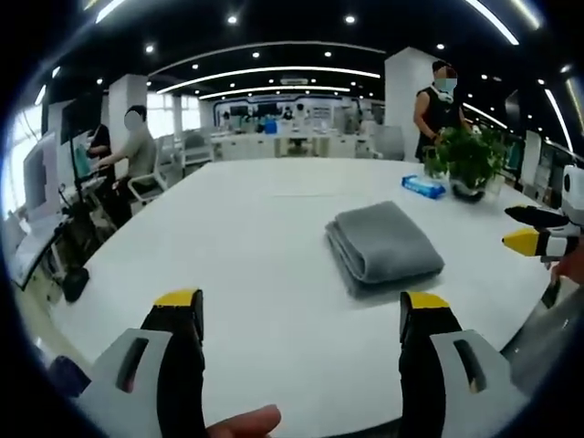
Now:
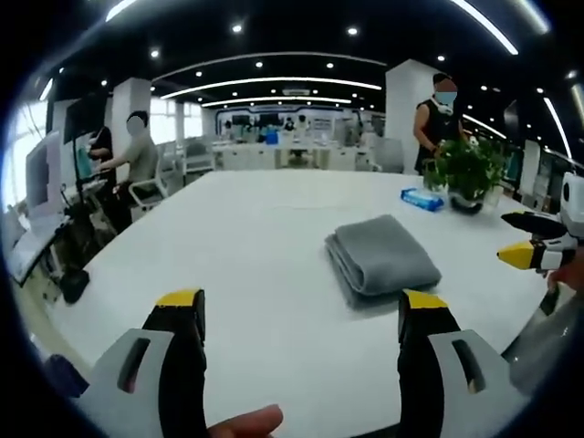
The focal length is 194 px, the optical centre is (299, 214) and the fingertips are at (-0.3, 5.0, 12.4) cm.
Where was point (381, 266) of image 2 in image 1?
[383, 253]
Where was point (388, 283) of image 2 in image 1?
[390, 270]
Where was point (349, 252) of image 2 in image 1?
[350, 239]
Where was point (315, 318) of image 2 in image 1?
[315, 308]
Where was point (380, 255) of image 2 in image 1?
[382, 241]
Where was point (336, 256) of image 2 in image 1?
[336, 244]
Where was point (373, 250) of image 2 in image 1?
[374, 236]
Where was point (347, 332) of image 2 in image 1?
[348, 323]
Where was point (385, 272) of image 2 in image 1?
[387, 259]
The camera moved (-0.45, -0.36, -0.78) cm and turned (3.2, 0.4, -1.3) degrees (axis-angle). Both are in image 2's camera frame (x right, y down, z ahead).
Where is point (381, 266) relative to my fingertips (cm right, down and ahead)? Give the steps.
Match in image 1: (383, 253)
Lens distortion: small
Without the rotation = (383, 253) rotated by (-3.2, -0.4, 1.3) degrees = (381, 266)
Disparity in x = 381 - 381 = 0 px, too small to triangulate
Depth ≈ 26.1 cm
Right of the camera ≈ 12.1 cm
Down from the camera ≈ 7.8 cm
Offset = (right, down, depth) - fingertips = (12.1, 7.8, 26.1) - (-0.3, 5.0, 12.4) = (12.4, 2.8, 13.7) cm
Between the fingers? no
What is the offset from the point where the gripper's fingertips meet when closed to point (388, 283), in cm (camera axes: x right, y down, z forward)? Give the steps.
Match in image 1: (390, 270)
Lens distortion: too large to triangulate
Depth ≈ 24.3 cm
Right of the camera ≈ 12.6 cm
Down from the camera ≈ 9.8 cm
Offset = (right, down, depth) - fingertips = (12.6, 9.8, 24.3) - (-0.3, 5.0, 12.4) = (12.9, 4.8, 11.9) cm
Between the fingers? no
